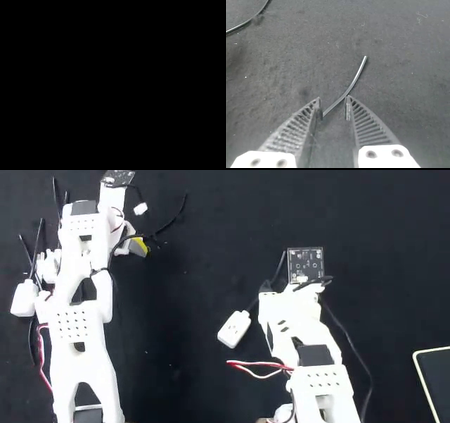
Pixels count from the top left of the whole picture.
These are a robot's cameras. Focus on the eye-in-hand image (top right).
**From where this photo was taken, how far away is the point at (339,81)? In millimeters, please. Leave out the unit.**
209

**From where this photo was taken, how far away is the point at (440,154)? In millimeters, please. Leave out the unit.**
168

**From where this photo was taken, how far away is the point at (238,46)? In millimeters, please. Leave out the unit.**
240

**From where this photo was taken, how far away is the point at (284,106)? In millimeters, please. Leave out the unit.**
197

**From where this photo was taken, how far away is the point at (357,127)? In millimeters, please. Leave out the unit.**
99

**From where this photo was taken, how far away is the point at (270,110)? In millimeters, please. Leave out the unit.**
196

